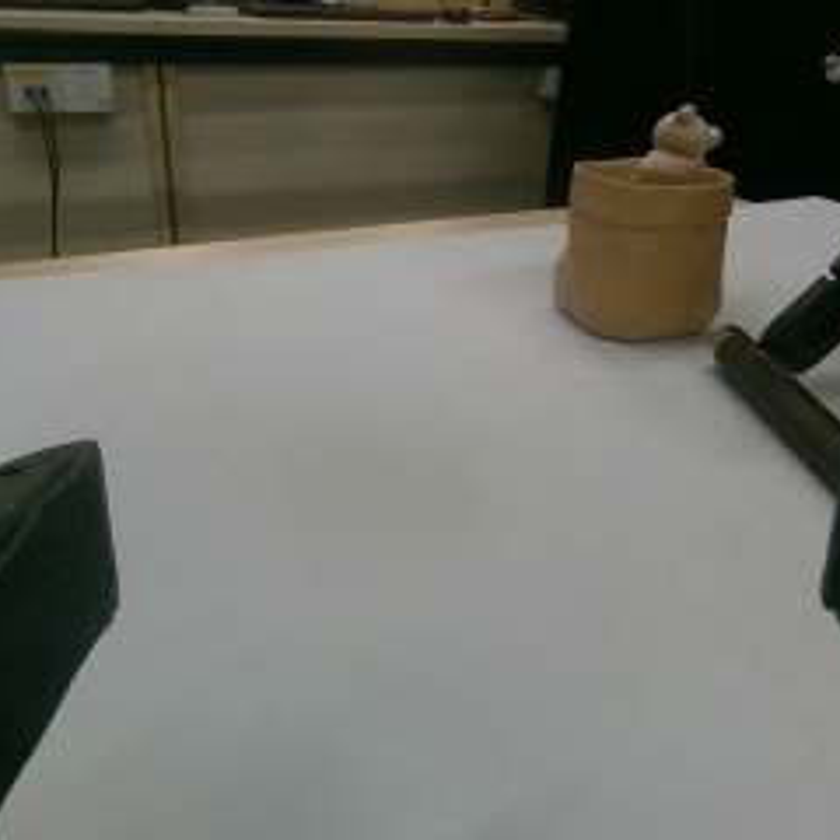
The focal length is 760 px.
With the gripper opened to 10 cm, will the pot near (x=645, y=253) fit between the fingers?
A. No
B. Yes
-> B
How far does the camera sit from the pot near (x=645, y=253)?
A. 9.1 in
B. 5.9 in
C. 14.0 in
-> C
